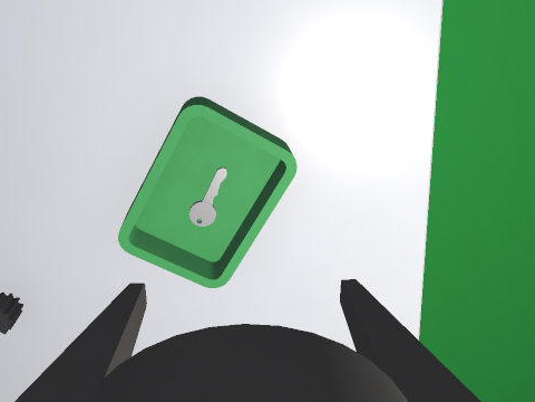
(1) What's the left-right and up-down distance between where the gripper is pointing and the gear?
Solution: Left: 7 in, down: 4 in
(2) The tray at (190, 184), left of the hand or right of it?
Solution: Left
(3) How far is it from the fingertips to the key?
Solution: Approx. 6 in
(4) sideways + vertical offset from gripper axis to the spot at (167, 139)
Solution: Left: 2 in, up: 1 in
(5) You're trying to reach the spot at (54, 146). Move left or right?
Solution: Left
